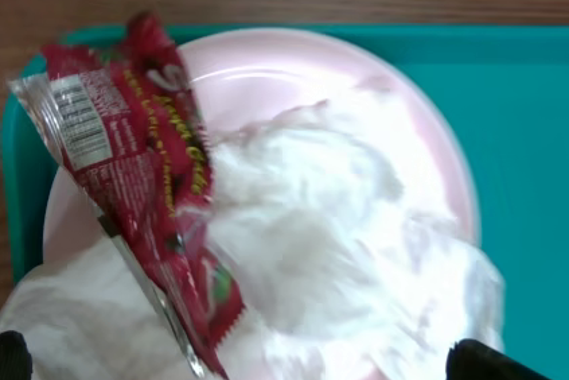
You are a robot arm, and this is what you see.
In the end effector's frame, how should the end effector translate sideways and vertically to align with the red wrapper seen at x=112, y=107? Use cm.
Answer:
left: 4.5 and up: 3.4
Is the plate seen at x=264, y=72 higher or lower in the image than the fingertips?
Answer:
Higher.
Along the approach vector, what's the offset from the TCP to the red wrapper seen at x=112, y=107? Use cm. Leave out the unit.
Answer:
8.3
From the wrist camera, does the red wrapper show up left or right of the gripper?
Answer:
left
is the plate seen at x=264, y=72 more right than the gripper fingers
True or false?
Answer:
True.
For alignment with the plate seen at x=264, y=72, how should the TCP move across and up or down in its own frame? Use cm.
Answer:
right: 1.0 and up: 4.2
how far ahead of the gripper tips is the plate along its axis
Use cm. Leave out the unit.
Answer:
11.3
